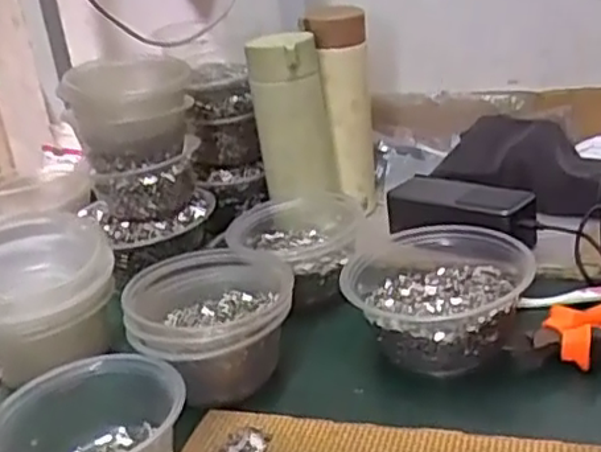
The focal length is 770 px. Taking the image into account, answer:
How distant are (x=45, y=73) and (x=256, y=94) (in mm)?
367

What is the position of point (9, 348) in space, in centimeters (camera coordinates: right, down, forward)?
(-20.8, 8.7, 56.4)

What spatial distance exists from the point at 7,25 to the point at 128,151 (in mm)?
494

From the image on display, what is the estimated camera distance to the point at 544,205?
2.295 ft

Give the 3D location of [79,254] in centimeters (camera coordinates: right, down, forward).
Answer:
(-17.6, 2.2, 62.4)

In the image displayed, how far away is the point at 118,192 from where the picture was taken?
0.68 m

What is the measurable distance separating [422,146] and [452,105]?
0.06 meters

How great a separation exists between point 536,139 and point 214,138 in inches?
12.26

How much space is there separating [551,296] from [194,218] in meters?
0.32

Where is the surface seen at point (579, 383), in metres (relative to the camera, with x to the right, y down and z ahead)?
(0.189, 0.107, 0.513)

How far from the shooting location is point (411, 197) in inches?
27.06

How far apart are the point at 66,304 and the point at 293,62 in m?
0.28

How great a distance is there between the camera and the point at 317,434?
48.3 cm

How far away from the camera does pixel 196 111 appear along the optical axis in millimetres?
751

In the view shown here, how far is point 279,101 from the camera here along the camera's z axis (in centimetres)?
67.9

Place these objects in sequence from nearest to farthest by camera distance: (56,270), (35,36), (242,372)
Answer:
(242,372) → (56,270) → (35,36)

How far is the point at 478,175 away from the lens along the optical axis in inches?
28.52

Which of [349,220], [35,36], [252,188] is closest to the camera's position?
[349,220]

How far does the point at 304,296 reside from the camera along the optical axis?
2.088 ft

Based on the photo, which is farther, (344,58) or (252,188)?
(252,188)

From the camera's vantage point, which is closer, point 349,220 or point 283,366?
point 283,366

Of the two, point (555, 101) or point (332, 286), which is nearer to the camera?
point (332, 286)

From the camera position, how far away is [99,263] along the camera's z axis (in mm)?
595
